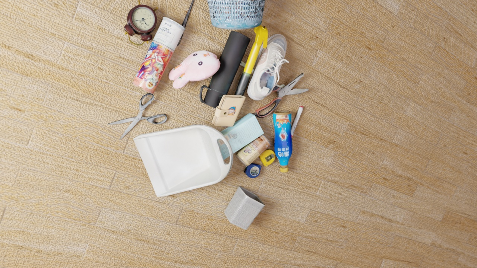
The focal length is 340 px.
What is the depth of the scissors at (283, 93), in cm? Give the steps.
Edge pixels: (255, 115), (303, 73)
Actual size parallel to the image plane ≈ 21.9 cm
Apparent size = √((303 - 255)² + (115 - 73)²) = 64 px
Distance = focal length × actual size / apparent size = 340 × 21.9 / 64 = 116.3 cm
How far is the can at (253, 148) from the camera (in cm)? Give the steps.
Edge pixels: (241, 161), (267, 138)
Actual size parallel to the image plane ≈ 12.0 cm
Apparent size = √((267 - 241)² + (161 - 138)²) = 35 px
Distance = focal length × actual size / apparent size = 340 × 12.0 / 35 = 116.6 cm
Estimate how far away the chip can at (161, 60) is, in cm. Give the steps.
Edge pixels: (174, 20), (142, 88)
Actual size parallel to the image plane ≈ 22.0 cm
Apparent size = √((174 - 142)² + (88 - 20)²) = 75 px
Distance = focal length × actual size / apparent size = 340 × 22.0 / 75 = 99.7 cm
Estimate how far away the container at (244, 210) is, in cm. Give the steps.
Edge pixels: (252, 193), (234, 224)
Actual size parallel to the image plane ≈ 13.0 cm
Apparent size = √((252 - 234)² + (224 - 193)²) = 36 px
Distance = focal length × actual size / apparent size = 340 × 13.0 / 36 = 122.8 cm
